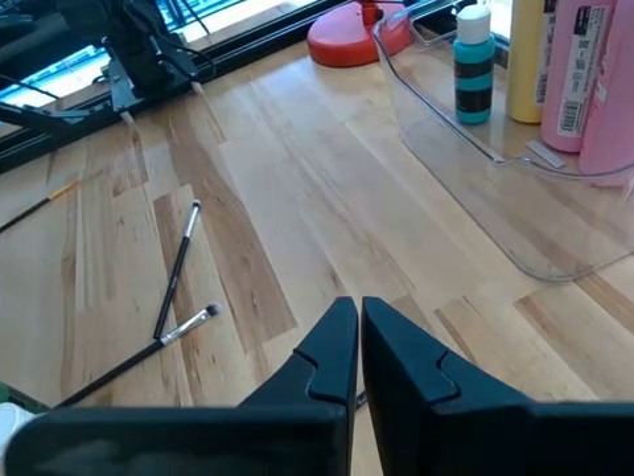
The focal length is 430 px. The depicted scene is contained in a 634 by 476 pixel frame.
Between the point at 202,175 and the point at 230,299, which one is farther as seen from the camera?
the point at 202,175

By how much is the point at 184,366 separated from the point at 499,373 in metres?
0.218

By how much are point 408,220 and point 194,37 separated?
547mm

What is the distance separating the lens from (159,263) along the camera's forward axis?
1.288ft

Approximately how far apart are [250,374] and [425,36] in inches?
18.69

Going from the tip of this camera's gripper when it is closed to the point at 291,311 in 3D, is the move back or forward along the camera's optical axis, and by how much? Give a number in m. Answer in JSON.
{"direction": "forward", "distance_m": 0.213}

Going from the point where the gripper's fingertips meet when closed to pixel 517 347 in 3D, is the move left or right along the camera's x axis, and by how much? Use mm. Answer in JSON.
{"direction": "right", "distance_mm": 113}

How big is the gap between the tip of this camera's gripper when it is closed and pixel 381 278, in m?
0.216

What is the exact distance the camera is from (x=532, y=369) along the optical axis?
0.251m

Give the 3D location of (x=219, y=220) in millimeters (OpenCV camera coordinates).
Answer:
(-94, -17, 412)

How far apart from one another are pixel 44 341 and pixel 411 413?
0.396 m

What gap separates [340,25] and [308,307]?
0.421 meters

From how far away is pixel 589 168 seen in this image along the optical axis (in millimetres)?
324

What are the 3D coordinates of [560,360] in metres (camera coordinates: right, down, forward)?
(0.146, 0.073, 0.250)

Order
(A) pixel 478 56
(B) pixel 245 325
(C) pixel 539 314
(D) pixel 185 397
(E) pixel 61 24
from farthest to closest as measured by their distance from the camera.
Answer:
(E) pixel 61 24 → (A) pixel 478 56 → (B) pixel 245 325 → (D) pixel 185 397 → (C) pixel 539 314

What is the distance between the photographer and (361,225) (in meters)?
0.362

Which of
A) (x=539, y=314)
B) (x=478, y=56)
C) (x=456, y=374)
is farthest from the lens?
(x=478, y=56)

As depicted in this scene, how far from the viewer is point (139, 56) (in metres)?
0.570

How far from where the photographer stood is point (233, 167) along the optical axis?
46.5 cm

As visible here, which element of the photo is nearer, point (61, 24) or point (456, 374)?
point (456, 374)

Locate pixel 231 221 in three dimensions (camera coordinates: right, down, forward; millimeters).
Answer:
(-81, -16, 406)

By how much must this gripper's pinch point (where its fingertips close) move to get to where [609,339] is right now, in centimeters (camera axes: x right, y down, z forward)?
(16.5, 4.2, 14.2)

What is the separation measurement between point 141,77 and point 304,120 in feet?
0.859

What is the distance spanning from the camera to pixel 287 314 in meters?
0.321

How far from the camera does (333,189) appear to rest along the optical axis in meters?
0.400

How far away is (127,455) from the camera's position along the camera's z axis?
0.111 feet

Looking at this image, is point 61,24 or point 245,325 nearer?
point 245,325
